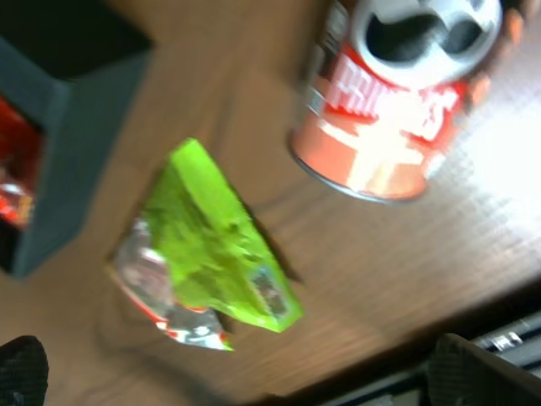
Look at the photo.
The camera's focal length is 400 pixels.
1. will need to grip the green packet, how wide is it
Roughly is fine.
About 6 centimeters.
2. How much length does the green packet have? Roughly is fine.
About 12 centimeters.
